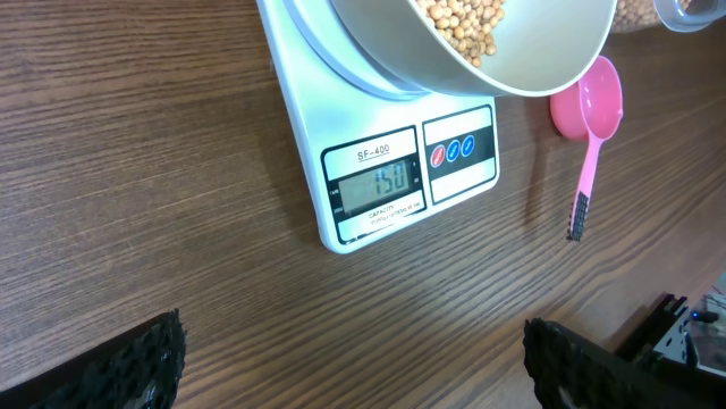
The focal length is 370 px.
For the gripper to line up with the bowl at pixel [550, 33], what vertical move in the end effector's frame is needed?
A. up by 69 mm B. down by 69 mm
A
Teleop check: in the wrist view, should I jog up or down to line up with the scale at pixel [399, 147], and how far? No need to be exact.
Up by 7 mm.
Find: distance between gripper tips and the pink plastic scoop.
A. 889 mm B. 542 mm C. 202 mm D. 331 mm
D
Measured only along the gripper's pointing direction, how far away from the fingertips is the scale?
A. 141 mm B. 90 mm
A
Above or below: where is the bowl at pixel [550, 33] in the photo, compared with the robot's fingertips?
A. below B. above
B
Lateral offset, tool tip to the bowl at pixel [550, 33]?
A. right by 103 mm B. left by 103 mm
A
